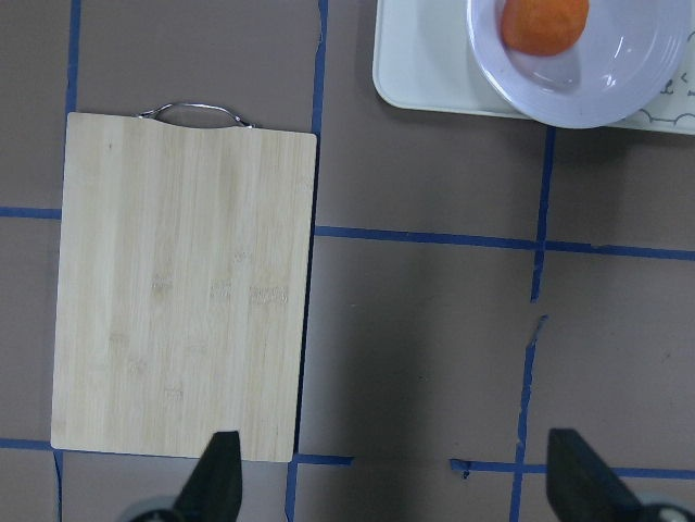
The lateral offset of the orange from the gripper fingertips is 15.6 cm right.
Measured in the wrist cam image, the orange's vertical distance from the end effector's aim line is 23.4 cm up.
